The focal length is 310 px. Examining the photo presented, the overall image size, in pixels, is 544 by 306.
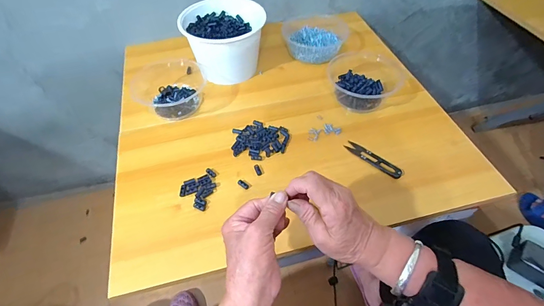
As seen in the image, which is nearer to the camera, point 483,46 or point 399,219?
point 399,219

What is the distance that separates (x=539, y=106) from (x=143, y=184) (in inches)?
46.82

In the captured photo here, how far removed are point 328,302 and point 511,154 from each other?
769 millimetres

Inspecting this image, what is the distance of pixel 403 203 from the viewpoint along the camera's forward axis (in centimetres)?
45.5

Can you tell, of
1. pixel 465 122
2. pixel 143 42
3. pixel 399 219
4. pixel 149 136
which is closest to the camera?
pixel 399 219

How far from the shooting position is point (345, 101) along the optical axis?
0.572 meters

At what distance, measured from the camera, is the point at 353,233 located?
30.8 centimetres

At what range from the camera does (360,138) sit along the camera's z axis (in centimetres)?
53.0

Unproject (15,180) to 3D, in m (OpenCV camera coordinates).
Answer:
(-0.772, 0.081, 0.936)

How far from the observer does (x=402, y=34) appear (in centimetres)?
86.0

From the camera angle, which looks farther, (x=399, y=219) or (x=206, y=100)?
(x=206, y=100)

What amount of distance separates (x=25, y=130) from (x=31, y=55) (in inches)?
9.06

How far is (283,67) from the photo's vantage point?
0.657 metres

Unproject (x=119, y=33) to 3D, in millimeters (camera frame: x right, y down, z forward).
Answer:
(-340, -265, 694)

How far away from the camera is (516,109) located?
1.069 m

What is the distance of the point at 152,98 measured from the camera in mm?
587

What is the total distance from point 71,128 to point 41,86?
0.130 m

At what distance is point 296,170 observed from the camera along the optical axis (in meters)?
0.496

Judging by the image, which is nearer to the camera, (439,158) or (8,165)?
(439,158)

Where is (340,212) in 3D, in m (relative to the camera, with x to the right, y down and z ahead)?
(0.066, 0.058, 0.302)

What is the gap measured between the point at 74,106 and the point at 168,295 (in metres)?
0.546

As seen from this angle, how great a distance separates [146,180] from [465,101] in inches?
42.96

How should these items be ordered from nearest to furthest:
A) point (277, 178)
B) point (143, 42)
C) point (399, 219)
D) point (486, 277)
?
point (486, 277), point (399, 219), point (277, 178), point (143, 42)
